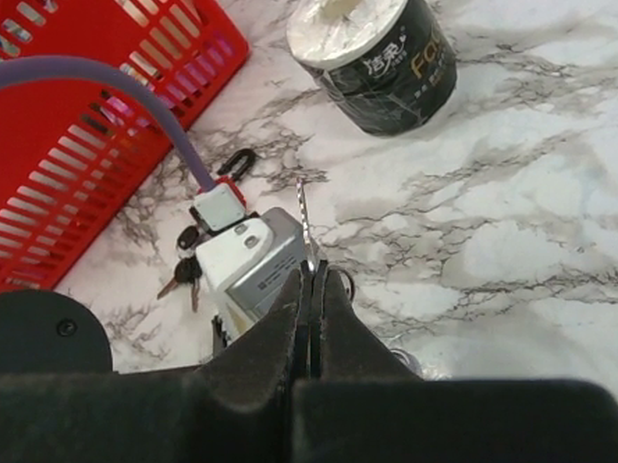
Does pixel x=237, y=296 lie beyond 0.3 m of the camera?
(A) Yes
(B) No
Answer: B
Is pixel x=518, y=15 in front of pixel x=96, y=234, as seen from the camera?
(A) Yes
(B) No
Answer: A
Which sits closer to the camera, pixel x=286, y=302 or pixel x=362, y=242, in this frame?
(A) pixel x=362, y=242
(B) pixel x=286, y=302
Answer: B
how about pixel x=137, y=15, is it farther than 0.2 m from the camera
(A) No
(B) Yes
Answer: B
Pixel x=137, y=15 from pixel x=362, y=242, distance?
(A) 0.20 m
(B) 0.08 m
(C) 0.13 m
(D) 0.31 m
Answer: D
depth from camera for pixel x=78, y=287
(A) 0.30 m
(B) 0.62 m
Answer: B
